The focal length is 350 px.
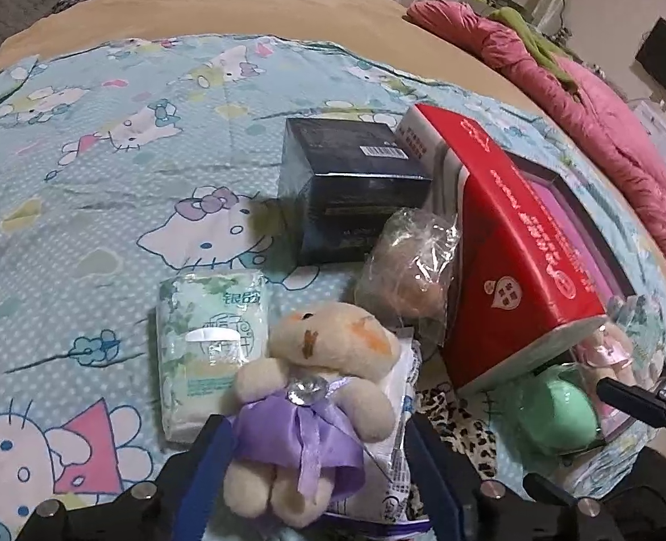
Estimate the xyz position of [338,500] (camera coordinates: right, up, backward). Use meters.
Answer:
(0.003, -0.083, -0.107)

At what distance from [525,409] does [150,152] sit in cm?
32.7

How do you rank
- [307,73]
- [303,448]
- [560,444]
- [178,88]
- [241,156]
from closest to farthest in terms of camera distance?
[303,448]
[560,444]
[241,156]
[178,88]
[307,73]

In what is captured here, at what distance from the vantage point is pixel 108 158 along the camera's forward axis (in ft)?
0.75

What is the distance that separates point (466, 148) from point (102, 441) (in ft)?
0.84

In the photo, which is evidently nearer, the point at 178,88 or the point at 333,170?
the point at 333,170

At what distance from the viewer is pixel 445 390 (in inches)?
7.45

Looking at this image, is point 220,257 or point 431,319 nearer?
point 431,319

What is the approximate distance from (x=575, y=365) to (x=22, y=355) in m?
0.33

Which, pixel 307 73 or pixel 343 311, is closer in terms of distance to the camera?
pixel 343 311

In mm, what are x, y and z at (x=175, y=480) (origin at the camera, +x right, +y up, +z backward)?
(-39, -50, -67)

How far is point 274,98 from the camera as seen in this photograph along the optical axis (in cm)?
35.0

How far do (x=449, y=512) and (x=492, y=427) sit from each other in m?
0.14

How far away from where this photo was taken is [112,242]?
18.5 centimetres

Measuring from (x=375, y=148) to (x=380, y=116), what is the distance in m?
0.20

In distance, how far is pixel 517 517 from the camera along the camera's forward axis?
56 millimetres

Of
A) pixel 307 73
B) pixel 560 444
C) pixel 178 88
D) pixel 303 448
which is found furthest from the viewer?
pixel 307 73

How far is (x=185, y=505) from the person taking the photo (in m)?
0.06

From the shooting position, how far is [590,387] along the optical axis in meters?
0.17

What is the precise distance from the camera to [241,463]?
10.6cm

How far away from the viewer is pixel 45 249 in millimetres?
166

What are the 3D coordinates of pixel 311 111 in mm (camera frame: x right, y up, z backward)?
(-22, 174, -349)

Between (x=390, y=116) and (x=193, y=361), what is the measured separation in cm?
36.6
